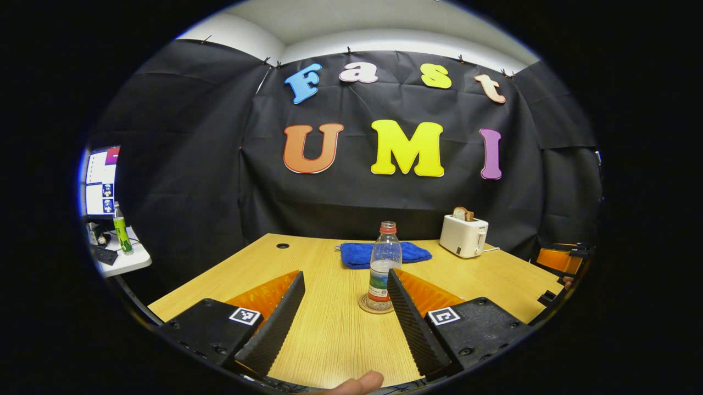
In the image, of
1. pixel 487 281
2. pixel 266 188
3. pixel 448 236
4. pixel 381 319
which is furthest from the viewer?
pixel 266 188

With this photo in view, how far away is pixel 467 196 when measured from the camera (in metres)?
0.694

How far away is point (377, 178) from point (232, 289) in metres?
0.684

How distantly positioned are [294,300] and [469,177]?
854 mm

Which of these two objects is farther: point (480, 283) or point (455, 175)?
point (455, 175)

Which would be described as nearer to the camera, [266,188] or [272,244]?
[272,244]

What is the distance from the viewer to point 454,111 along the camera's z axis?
0.671 meters

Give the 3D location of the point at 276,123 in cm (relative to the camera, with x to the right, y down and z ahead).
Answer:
(-38.3, -45.9, 77.3)

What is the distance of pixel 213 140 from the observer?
0.586 meters

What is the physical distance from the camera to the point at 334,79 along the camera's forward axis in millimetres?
746

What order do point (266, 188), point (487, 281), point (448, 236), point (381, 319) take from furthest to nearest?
point (266, 188)
point (448, 236)
point (487, 281)
point (381, 319)

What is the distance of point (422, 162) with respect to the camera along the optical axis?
0.707 m

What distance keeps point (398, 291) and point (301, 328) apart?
25.1 centimetres

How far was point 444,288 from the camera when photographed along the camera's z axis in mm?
359

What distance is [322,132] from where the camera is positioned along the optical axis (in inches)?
30.14

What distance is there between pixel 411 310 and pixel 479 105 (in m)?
1.124

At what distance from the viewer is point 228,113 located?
0.620 meters

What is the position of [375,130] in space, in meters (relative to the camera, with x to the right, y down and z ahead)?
(0.115, -0.359, 0.723)

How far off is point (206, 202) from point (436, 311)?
873mm

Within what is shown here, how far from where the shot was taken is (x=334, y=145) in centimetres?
75.7

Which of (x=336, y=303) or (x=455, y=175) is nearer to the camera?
(x=336, y=303)

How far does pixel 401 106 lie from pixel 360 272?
2.660 ft

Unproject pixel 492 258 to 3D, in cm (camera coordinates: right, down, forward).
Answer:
(55.9, 25.2, 48.4)
